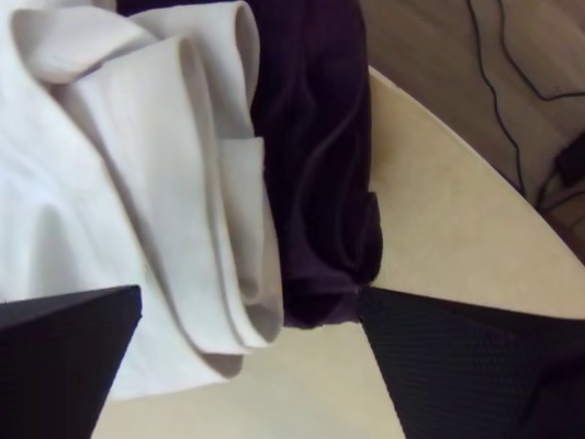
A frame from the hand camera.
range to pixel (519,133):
0.856 m
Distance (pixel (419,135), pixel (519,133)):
0.910 m
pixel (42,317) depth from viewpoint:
0.056 m
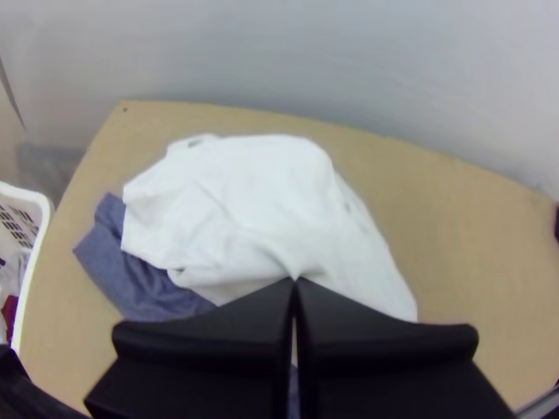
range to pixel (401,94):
0.379 m
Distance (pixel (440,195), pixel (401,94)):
0.178 m
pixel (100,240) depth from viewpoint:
0.244 m
